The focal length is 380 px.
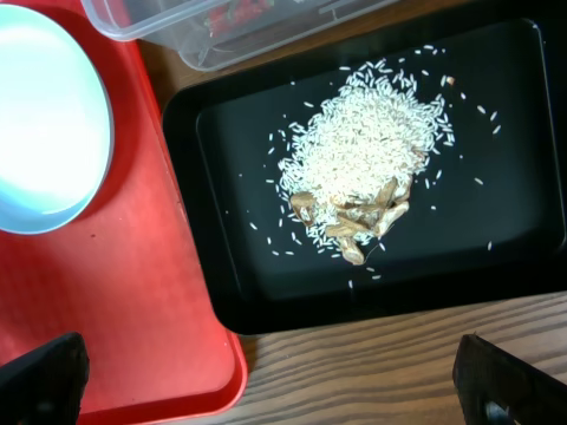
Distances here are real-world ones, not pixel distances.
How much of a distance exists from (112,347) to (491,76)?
38.7 centimetres

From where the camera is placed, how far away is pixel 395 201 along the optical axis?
0.935ft

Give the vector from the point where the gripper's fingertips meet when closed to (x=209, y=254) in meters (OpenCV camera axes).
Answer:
(-0.054, -0.002, 0.203)

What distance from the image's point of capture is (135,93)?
30.6 cm

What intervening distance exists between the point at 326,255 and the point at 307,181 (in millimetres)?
61

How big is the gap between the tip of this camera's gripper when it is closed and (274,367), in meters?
0.26

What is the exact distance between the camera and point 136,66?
29.5 cm

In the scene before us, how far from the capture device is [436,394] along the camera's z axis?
313 mm

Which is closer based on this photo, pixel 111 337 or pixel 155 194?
pixel 155 194

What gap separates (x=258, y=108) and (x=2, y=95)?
0.23m

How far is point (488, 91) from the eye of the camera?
0.27 metres

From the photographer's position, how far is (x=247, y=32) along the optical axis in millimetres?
275

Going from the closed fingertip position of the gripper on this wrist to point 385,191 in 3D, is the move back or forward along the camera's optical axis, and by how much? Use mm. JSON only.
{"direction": "forward", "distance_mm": 188}

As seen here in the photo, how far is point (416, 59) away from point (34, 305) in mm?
399

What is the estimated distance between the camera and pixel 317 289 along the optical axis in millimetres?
313

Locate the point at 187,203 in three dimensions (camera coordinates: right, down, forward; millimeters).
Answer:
(-72, -7, 287)

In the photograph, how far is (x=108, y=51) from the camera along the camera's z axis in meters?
0.30

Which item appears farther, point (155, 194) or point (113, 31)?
point (155, 194)

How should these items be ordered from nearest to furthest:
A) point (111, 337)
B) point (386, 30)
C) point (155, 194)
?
point (386, 30), point (155, 194), point (111, 337)

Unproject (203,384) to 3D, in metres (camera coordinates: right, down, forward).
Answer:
(-0.073, 0.157, 0.347)

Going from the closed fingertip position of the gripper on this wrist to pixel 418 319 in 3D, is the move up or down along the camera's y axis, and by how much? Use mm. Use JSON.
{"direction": "down", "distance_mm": 49}

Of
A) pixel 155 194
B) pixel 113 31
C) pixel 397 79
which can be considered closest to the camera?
pixel 113 31

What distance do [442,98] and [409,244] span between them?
10.8 centimetres

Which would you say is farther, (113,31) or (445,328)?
(445,328)

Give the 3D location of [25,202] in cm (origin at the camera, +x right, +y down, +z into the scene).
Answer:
(-23.5, -0.9, 33.9)

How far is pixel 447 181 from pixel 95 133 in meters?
0.28

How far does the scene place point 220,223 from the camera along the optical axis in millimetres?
313
